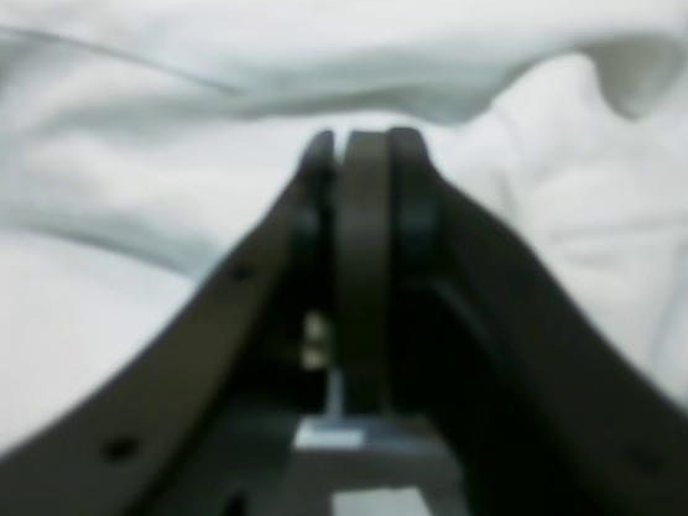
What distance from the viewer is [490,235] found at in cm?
9.1

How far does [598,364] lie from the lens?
6.9cm

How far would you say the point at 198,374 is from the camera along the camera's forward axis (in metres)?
0.070

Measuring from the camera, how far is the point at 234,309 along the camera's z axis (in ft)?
0.258

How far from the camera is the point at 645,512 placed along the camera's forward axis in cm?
5.3

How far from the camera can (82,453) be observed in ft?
0.198

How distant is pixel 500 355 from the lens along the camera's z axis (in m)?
0.072

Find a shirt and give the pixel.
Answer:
(79,55)

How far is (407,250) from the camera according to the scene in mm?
93
